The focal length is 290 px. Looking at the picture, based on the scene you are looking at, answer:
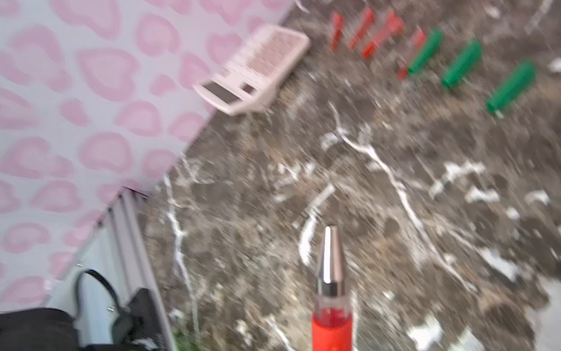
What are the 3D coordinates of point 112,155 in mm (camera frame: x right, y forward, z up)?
(-270, 537, 26)

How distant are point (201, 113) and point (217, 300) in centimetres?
34.5

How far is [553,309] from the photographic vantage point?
0.463ft

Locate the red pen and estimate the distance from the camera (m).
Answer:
(332, 340), 0.063 m

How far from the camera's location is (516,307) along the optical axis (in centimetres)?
15.2

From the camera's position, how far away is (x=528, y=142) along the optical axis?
7.36 inches

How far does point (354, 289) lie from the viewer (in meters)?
0.225

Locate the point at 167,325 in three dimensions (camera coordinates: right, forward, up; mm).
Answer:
(-129, 349, -166)

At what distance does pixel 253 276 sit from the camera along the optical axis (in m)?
0.299

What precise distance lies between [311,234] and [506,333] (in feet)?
0.555

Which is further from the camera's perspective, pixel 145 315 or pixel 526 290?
pixel 145 315

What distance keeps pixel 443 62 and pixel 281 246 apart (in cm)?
22.9

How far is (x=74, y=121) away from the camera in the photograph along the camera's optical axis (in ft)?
1.620

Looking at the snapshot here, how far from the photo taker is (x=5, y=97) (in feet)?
1.484

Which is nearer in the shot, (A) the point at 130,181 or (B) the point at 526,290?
(B) the point at 526,290

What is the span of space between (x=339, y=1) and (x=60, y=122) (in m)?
0.430

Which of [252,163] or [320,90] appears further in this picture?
[252,163]

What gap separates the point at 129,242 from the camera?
1.570 feet
